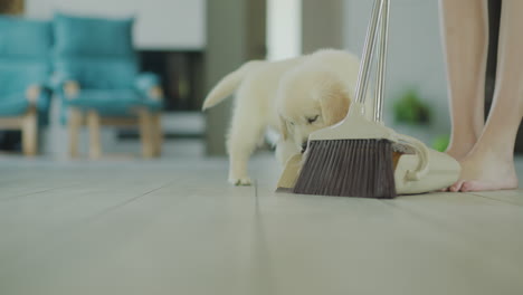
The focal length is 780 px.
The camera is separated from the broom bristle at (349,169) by 1.65 m.
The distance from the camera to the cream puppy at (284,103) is 1.82 m.
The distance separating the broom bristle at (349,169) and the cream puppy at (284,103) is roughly 0.26 m.
